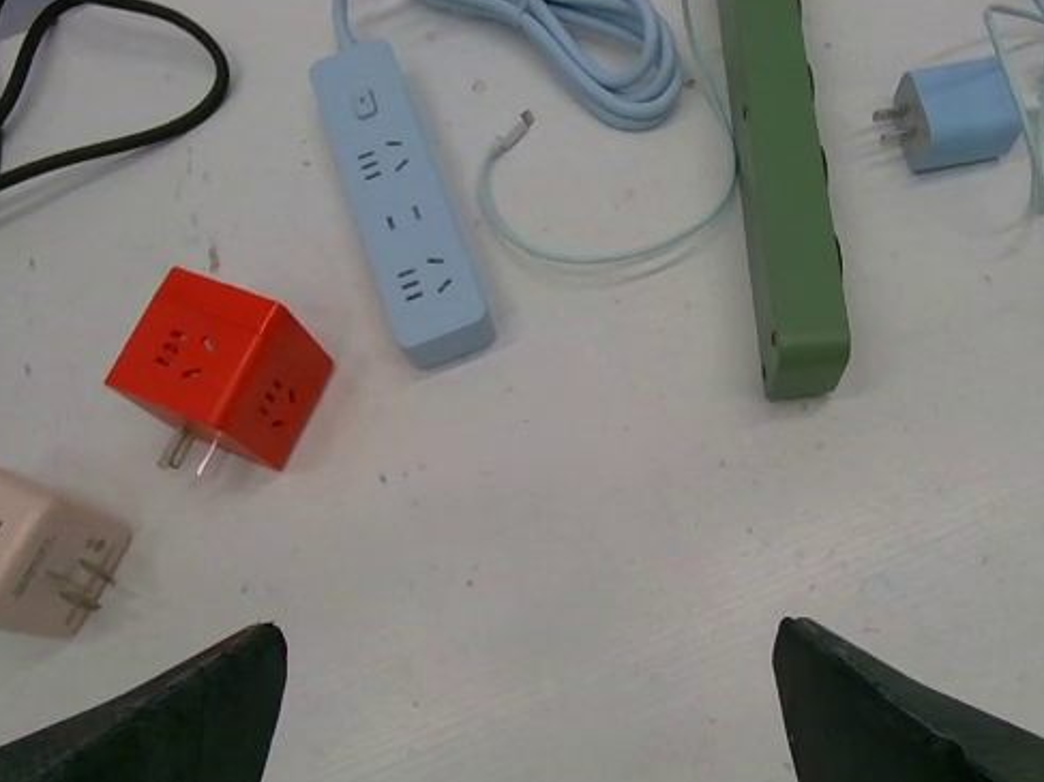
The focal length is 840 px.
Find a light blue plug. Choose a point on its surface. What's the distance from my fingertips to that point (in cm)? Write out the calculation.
Where the fingertips would meet: pixel (531, 633), depth ≈ 14.8 cm
Light blue plug: pixel (952, 114), depth ≈ 36.2 cm
Forward = object depth - fingertip depth = 36.2 - 14.8 = 21.4 cm
Right of the fingertips ≈ 17.2 cm
Down from the fingertips ≈ -19.1 cm
Total distance = √(forward² + right² + down²) = √(21.4² + 17.2² + (-19.1)²) = 33.4 cm
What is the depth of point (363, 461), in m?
0.377
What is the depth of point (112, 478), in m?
0.389
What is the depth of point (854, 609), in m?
0.333
